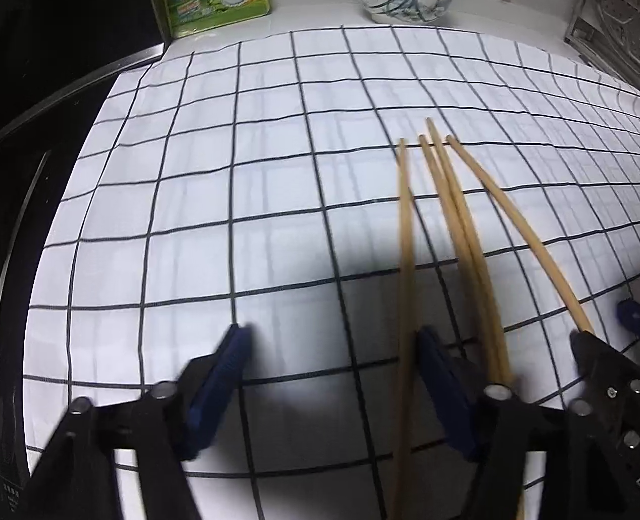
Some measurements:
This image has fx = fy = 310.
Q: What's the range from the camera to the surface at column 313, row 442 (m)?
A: 0.104 m.
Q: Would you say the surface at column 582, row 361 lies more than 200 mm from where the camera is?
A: No.
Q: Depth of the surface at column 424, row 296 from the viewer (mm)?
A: 130 mm.
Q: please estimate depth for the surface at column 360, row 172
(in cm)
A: 16.2 cm.
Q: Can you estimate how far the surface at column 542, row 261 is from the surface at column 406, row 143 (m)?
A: 0.105 m.
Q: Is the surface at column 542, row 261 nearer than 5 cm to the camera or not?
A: No.
